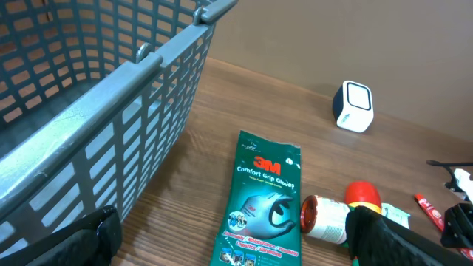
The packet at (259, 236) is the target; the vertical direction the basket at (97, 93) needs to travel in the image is down.
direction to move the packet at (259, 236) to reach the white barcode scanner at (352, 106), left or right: right
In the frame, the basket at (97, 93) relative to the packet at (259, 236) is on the left.
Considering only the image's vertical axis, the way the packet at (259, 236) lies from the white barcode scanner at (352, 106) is down.
